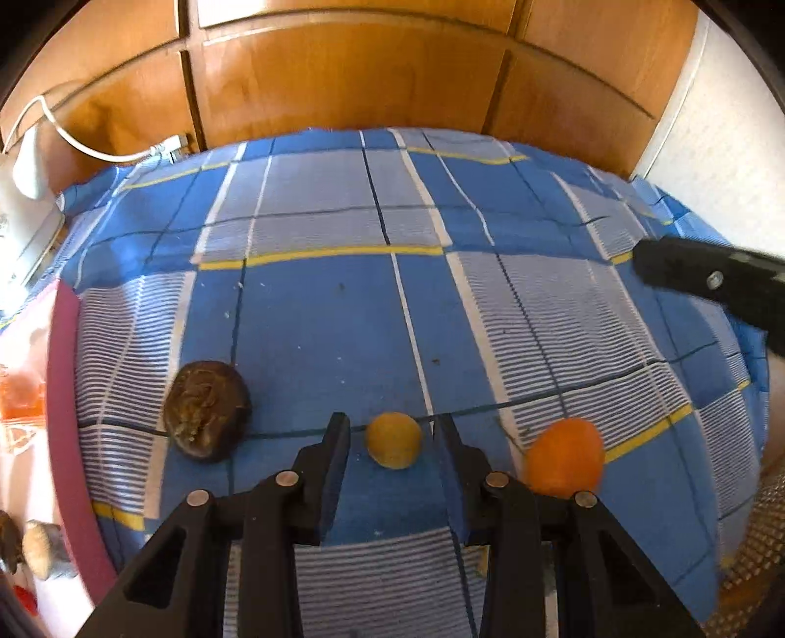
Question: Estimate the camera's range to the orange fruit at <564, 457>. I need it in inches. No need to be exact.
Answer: 4 inches

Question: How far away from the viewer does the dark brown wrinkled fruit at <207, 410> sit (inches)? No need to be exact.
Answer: 4 inches

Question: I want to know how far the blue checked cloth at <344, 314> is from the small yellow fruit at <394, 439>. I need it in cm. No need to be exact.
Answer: 8 centimetres

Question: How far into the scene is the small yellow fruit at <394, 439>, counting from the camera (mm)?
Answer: 115 millimetres

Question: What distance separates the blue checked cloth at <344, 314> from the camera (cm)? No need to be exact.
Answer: 16 centimetres

